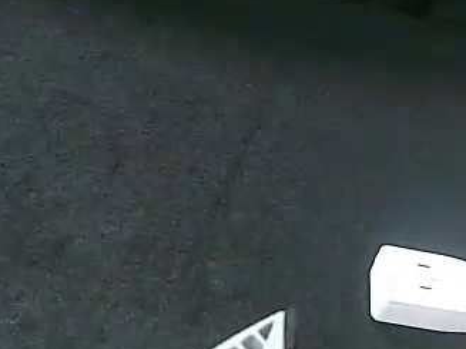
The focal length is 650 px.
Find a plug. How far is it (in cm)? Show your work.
Location: (423, 291)
Edges: (428, 330), (441, 256)
Apparent size = sqrt((441 - 428)^2 + (330 - 256)^2) = 75 px
Real size: about 3.2 cm
Distance from the camera = focal length * real size / apparent size = 650 * 3.2 / 75 = 27.7 cm
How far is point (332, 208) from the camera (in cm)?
31.4
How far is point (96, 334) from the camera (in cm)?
24.7
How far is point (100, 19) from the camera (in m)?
0.368
